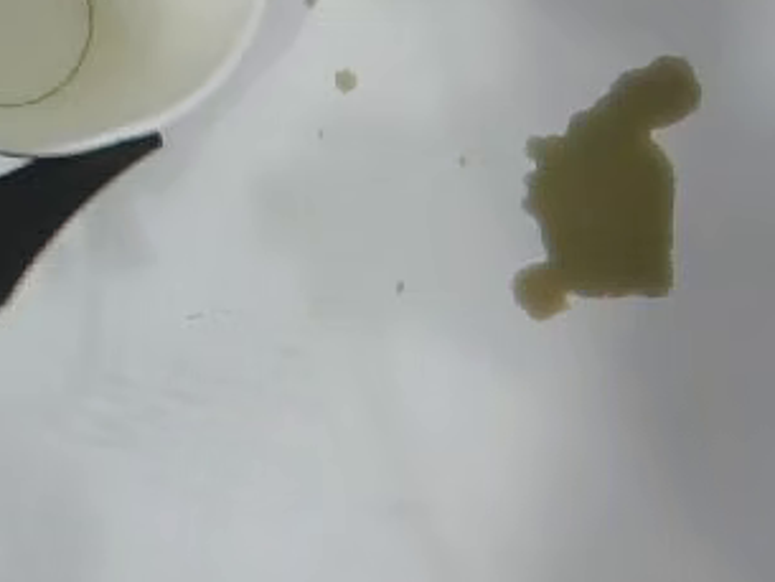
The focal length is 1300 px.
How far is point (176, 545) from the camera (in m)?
0.458
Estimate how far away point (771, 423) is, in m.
0.318
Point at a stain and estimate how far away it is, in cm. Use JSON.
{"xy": [608, 186], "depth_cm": 34.0}
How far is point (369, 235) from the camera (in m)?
0.394
